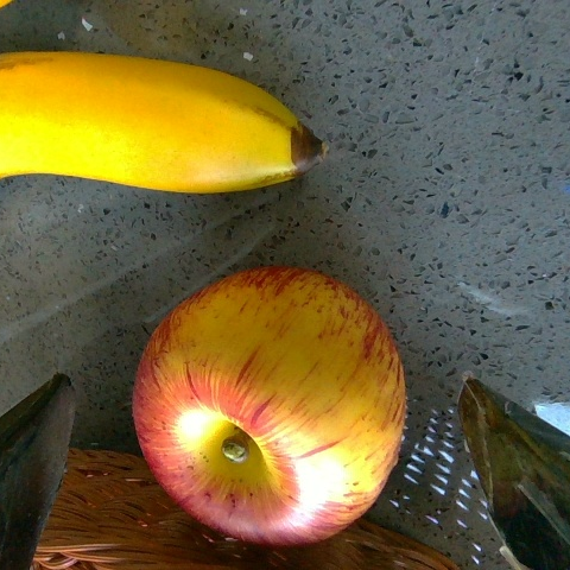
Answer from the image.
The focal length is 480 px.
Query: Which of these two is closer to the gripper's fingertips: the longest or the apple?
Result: apple
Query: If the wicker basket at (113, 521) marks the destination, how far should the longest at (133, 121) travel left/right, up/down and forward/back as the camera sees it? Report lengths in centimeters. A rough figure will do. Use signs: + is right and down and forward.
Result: -1, +11, +2
